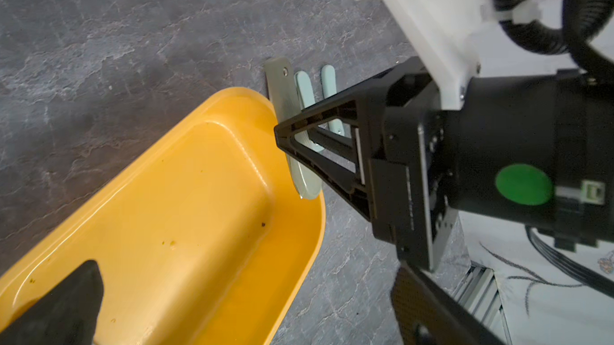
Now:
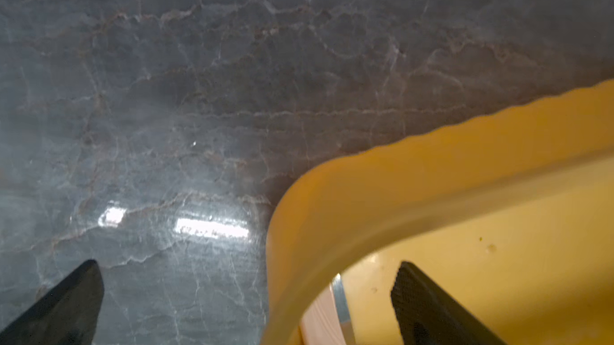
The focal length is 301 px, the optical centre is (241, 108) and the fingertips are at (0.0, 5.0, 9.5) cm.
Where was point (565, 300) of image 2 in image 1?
[234, 243]
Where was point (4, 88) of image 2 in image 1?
out of view
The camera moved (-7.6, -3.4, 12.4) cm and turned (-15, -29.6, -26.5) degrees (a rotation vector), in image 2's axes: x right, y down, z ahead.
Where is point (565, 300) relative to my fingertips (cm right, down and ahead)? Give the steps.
Same point in image 1: (234, 243)
Lens distortion: small
Without the rotation = (234, 243) rotated by (15, 29.6, 26.5) degrees = (346, 183)
Parallax in x = 346 - 565 = -219 px
Pixels from centre = 346 - 241 = 105 px
Depth = (focal length · move right - pixels from centre · move ahead) / parallax = (301 · (-7.6) - 105 · 12.4) / (-219) = (-2287.6 - 1302) / (-219) = -3589.6 / (-219) = 16.4 cm
Right of the camera ≈ 17.8 cm
Down from the camera ≈ 9.9 cm
From the fingertips = (right, down, depth) - fingertips = (17.8, 9.9, 16.4) - (0.0, 5.0, 9.5) = (17.8, 4.9, 6.9) cm
Between the fingers? no
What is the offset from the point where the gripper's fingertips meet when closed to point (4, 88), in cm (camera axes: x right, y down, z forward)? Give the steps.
Same point in image 1: out of view, so can't triangulate
Estimated depth ≈ 12.2 cm
Right of the camera = (x - centre x) · depth / focal length = (4 - 241) · 12.2 / 301 = -9.6 cm
Down from the camera = (y - centre y) · depth / focal length = (88 - 108) · 12.2 / 301 = -0.8 cm
From the fingertips = (right, down, depth) - fingertips = (-9.6, -0.8, 12.2) - (0.0, 5.0, 9.5) = (-9.6, -5.8, 2.7) cm
Between the fingers? no
